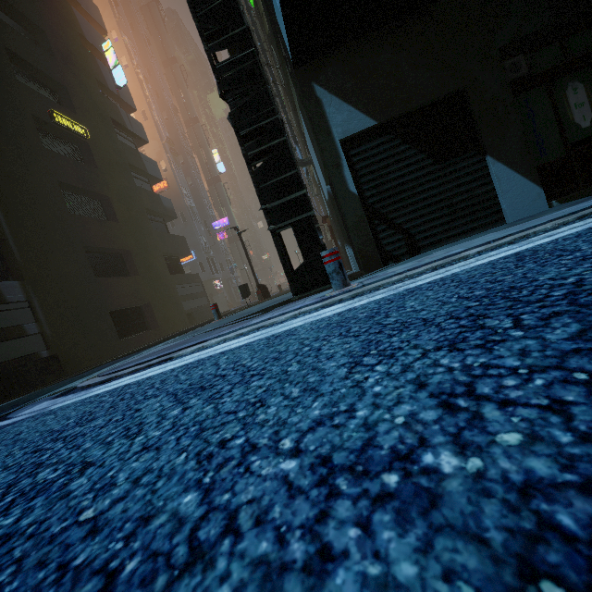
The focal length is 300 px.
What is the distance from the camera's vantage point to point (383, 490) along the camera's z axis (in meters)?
0.47

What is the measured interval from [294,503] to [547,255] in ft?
6.59

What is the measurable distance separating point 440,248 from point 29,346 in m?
12.3

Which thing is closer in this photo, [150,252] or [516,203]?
[516,203]

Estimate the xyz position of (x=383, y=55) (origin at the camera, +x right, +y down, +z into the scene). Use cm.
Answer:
(156, -427, 527)

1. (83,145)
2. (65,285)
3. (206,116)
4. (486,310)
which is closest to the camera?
(486,310)

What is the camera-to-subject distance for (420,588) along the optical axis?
32cm

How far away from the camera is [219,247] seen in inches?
1558

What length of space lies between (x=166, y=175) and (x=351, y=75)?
33.5 metres

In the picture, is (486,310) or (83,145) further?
(83,145)

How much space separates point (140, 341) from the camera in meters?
14.4

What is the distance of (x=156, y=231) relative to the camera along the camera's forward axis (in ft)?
62.9

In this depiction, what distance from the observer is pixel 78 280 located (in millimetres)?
12156

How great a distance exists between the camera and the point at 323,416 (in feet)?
2.56

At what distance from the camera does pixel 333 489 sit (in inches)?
20.1

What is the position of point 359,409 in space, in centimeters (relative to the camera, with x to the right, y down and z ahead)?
(16, 29, 75)

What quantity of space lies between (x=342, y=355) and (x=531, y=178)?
19.6ft

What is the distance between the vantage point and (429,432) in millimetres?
567

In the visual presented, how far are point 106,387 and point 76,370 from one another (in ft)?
32.5

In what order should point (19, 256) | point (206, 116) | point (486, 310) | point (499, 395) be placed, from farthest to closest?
point (206, 116), point (19, 256), point (486, 310), point (499, 395)

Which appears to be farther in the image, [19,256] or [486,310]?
[19,256]

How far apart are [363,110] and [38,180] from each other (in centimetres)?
1342

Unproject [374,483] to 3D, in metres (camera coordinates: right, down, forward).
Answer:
(0.13, 0.31, 0.49)
